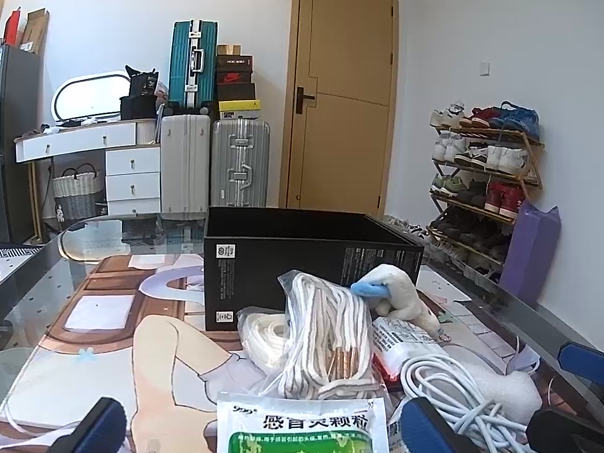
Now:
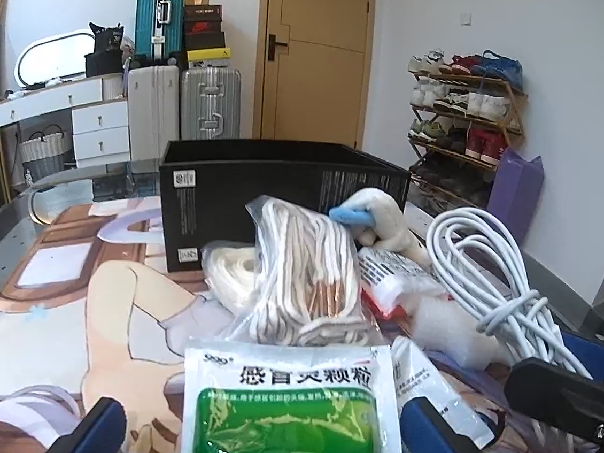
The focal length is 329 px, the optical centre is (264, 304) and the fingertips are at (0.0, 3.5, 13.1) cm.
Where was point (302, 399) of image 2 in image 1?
[313, 440]
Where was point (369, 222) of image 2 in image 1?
[384, 295]
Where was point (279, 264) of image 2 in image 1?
[305, 333]
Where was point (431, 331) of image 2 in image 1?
[431, 391]
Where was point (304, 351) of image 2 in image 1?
[315, 403]
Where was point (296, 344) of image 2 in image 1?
[314, 399]
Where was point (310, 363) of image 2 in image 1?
[319, 413]
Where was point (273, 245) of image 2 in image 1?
[301, 316]
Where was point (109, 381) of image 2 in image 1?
[156, 421]
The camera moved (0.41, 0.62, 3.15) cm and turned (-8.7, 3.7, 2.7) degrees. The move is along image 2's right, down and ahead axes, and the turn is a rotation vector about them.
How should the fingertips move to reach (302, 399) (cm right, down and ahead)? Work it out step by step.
In image 1: (313, 440)
Lens distortion: too large to triangulate
Depth by eye ≈ 10.9 cm
Right of the camera ≈ 1.3 cm
Down from the camera ≈ 3.3 cm
From the fingertips = (right, down, depth) - fingertips = (1.3, 3.3, 10.9) - (0.0, 3.5, 13.1) = (1.3, -0.2, -2.2) cm
Would the fingertips close on that exact spot? yes
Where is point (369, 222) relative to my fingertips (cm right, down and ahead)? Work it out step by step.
In image 1: (384, 295)
Lens distortion: too large to triangulate
Depth by eye ≈ 19.2 cm
Right of the camera ≈ 6.4 cm
Down from the camera ≈ -5.0 cm
From the fingertips = (right, down, depth) - fingertips = (6.4, -5.0, 19.2) - (0.0, 3.5, 13.1) = (6.4, -8.5, 6.1) cm
Would the fingertips close on that exact spot? no
